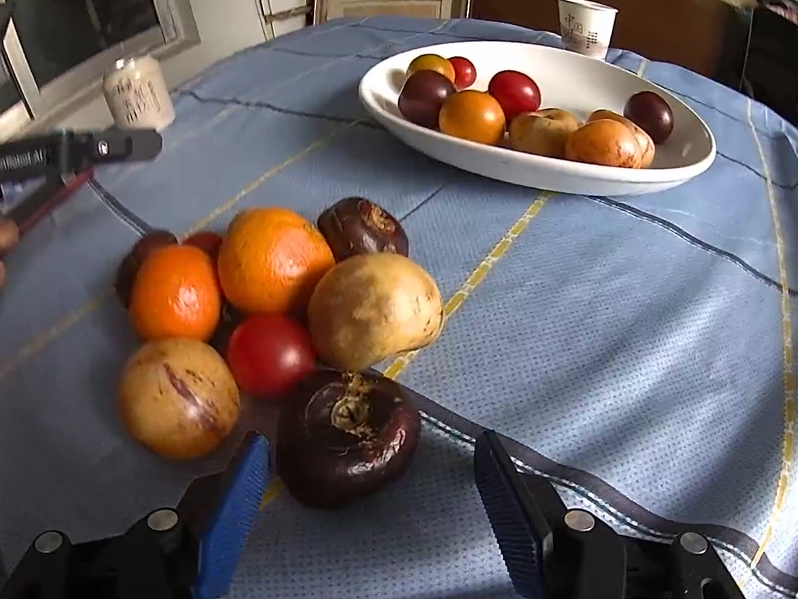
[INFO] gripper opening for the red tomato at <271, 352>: 0.03 m
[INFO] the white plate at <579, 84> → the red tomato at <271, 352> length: 0.35 m
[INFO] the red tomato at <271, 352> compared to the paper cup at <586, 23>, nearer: The red tomato
